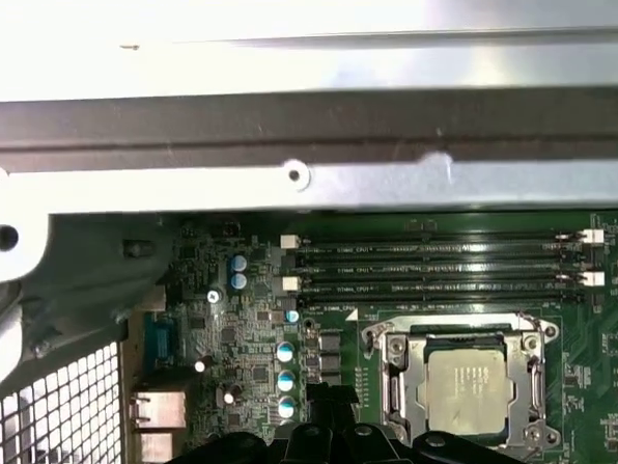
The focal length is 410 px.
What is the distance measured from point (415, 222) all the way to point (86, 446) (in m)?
0.176

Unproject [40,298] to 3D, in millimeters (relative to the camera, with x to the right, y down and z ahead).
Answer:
(-60, 15, 90)

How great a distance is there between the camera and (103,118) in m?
0.067

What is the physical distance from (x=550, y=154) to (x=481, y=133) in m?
0.012

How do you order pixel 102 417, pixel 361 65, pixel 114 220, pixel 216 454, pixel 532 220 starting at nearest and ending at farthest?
pixel 361 65
pixel 216 454
pixel 114 220
pixel 102 417
pixel 532 220

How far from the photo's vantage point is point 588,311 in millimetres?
214

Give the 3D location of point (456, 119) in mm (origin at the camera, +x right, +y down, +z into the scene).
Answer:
(24, -18, 66)

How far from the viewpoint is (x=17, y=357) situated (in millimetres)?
84

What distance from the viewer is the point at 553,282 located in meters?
0.211

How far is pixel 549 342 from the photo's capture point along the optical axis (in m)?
0.214

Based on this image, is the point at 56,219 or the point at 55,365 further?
the point at 55,365

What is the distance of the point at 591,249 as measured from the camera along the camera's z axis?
0.649 feet

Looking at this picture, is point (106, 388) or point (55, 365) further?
point (106, 388)

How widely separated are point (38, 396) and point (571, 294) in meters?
0.233

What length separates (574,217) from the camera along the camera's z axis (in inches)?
8.41

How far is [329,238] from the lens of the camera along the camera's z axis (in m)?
0.215

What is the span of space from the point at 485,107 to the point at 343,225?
5.96 inches

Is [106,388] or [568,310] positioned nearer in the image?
[106,388]

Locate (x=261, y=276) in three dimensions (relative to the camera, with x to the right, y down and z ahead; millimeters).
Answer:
(-25, 24, 215)

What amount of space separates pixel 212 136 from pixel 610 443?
0.853ft

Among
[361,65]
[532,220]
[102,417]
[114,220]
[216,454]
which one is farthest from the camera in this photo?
[532,220]

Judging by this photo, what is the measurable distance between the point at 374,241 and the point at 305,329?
0.059 metres

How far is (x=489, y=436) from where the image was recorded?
8.11 inches
